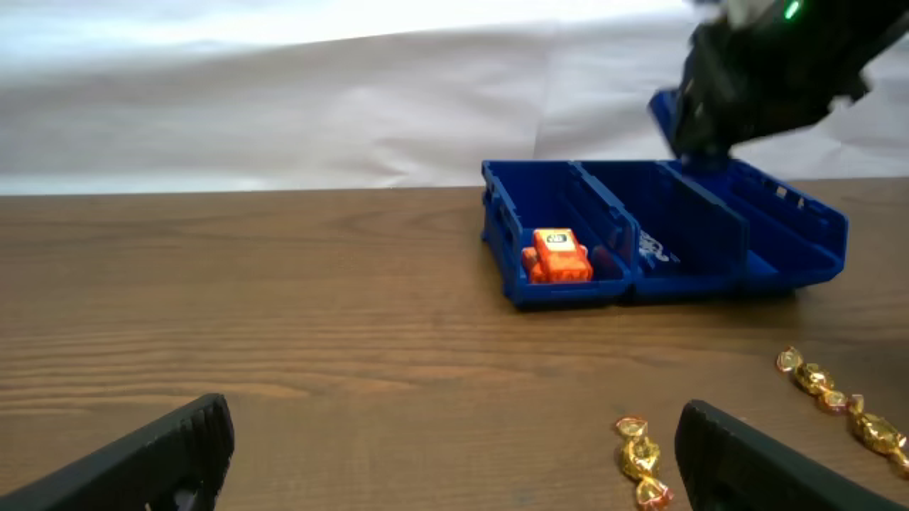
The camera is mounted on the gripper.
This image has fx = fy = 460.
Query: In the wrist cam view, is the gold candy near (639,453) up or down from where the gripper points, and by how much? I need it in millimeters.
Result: 151 mm down
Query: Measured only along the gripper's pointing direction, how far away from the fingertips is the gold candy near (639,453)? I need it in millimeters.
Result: ~127 mm
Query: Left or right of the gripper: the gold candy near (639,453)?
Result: right
